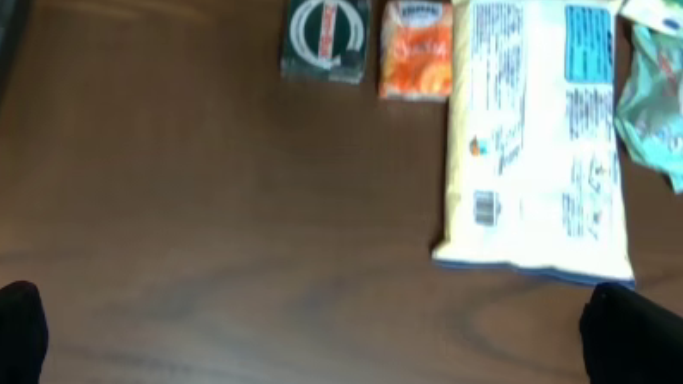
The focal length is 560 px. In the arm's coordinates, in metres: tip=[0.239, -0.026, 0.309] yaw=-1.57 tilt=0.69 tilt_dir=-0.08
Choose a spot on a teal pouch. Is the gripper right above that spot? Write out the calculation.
Teal pouch: pixel (676, 64)
Where the gripper would land: (276, 266)
Offset right in the image: about 0.299 m
Offset up in the image: about 0.150 m
Image right, in the arm's axes = (cos(yaw), sin(yaw)) = (cos(-1.57), sin(-1.57)) = (0.001, -1.000)
Image up, in the arm's axes = (-sin(yaw), cos(yaw)) = (1.000, 0.001)
Move = offset right * image right + offset up * image up = 0.299 * (0.001, -1.000) + 0.150 * (1.000, 0.001) = (0.150, -0.299) m
New position = tip + move = (0.239, -0.026) + (0.150, -0.299) = (0.389, -0.325) m
Distance to move = sqrt(0.150^2 + (-0.299)^2) = 0.335 m
Lined up (within 0.02 m)? 0.335 >= 0.02, so no
